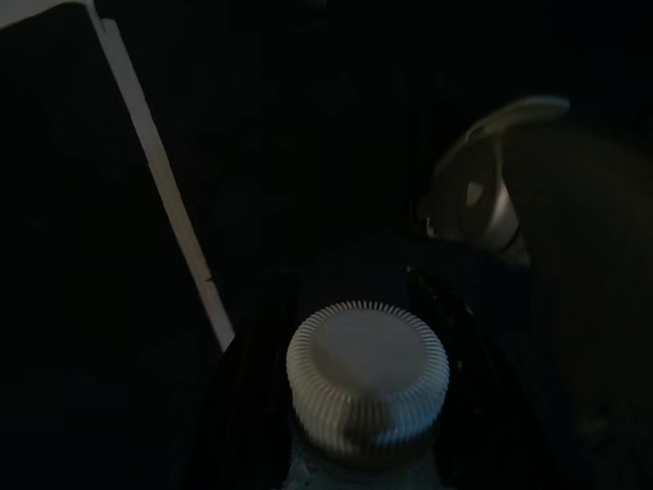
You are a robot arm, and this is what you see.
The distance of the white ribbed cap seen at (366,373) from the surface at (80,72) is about 65.3 cm.
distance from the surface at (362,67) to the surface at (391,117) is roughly 7.7 cm
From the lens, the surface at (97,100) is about 57.2 cm away.
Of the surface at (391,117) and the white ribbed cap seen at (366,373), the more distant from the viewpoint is the surface at (391,117).
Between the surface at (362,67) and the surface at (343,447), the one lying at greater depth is the surface at (362,67).
